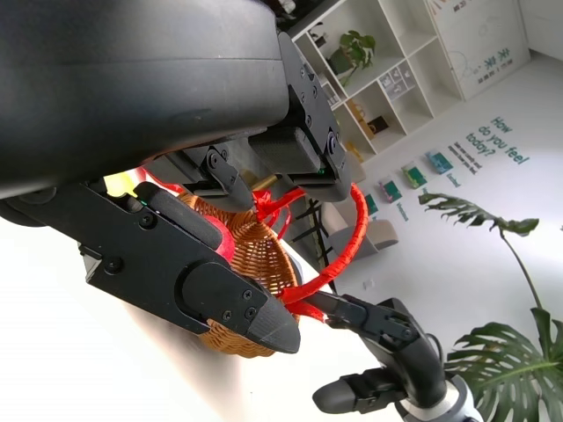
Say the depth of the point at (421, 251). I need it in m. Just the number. 3.056
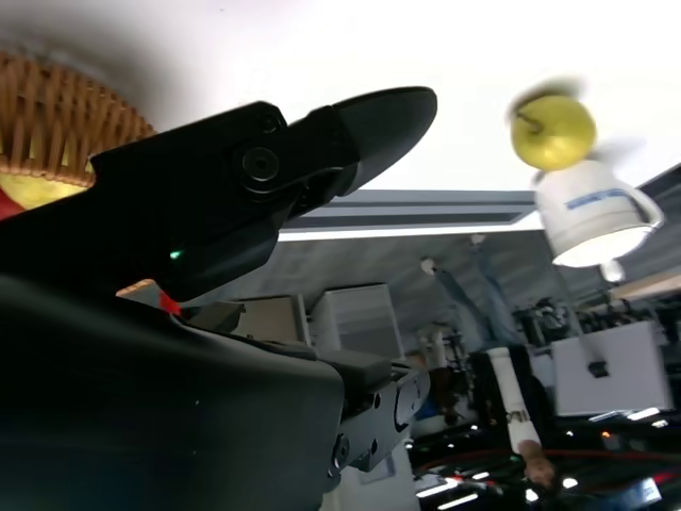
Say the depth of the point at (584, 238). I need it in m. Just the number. 0.460
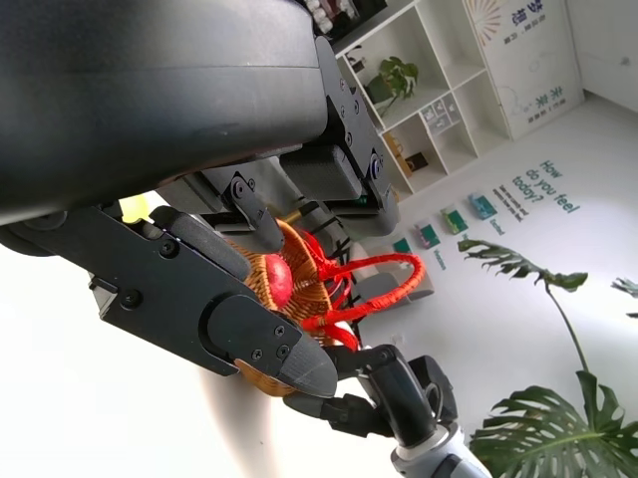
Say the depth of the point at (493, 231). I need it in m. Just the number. 3.314
